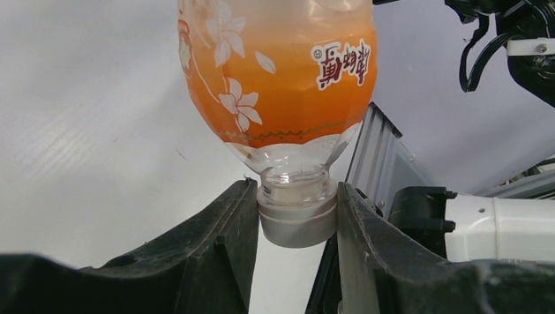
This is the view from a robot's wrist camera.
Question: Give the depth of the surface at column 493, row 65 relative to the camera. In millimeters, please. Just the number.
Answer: 590

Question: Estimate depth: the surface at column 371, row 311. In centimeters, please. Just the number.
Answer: 6.4

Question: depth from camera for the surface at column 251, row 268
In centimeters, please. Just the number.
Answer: 13.4

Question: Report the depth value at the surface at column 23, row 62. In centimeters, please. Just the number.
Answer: 34.8

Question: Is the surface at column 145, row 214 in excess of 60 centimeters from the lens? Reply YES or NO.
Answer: NO.

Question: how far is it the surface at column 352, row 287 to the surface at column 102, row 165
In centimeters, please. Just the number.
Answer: 31.7

